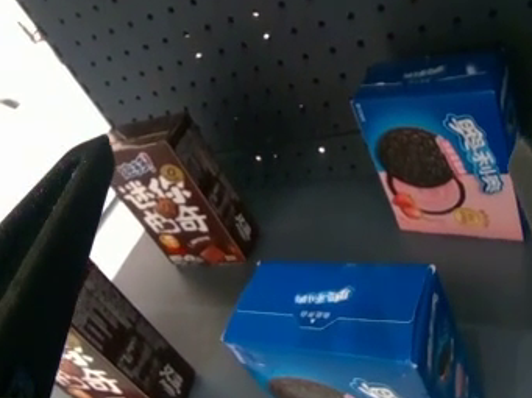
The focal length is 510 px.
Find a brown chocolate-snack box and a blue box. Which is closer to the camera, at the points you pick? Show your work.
Brown chocolate-snack box: at (172, 186), depth ≈ 44.3 cm
Blue box: at (432, 103), depth ≈ 32.3 cm
Comparison: 32.3 < 44.3
Closer: blue box
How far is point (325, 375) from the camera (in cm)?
23.4
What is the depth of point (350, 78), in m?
0.43
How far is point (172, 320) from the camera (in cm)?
47.4
